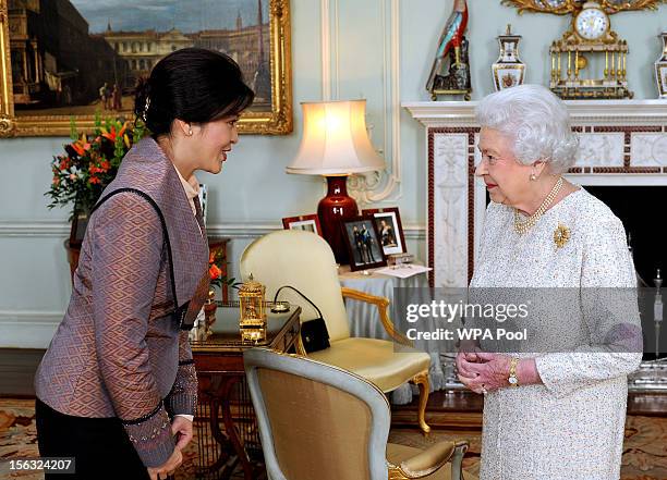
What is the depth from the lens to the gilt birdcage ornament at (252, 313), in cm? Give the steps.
Edges: (250, 273), (253, 344)
Physical size across the view ~ 25.6 cm
Size in pixels = sqrt((253 - 250)**2 + (344 - 273)**2) = 71 px
Focal length ~ 840 px
Depth = focal length * physical size / size in pixels = 840 * 25.6 / 71 = 302.9 cm
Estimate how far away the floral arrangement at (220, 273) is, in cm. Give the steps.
Edges: (214, 251), (214, 288)
Physical size across the view ~ 15.5 cm
Size in pixels = 288 - 251 = 37 px
Depth = focal length * physical size / size in pixels = 840 * 15.5 / 37 = 351.9 cm
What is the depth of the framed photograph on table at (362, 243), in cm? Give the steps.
Edges: (358, 216), (369, 269)
Physical size across the view ~ 30.5 cm
Size in pixels = sqrt((369 - 358)**2 + (269 - 216)**2) = 54 px
Depth = focal length * physical size / size in pixels = 840 * 30.5 / 54 = 474.4 cm
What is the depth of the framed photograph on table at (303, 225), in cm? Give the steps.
Edges: (282, 224), (319, 224)
Physical size across the view ~ 21.3 cm
Size in pixels = 319 - 282 = 37 px
Depth = focal length * physical size / size in pixels = 840 * 21.3 / 37 = 483.6 cm
